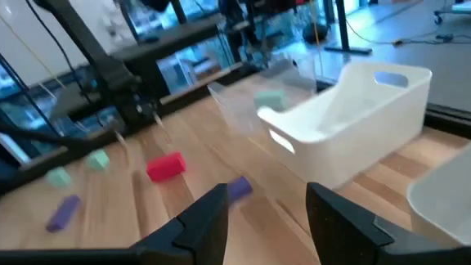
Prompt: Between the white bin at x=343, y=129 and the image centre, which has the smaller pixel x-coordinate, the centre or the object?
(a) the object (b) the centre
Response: (b) the centre

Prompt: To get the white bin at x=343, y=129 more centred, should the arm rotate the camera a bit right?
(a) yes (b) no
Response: (a) yes

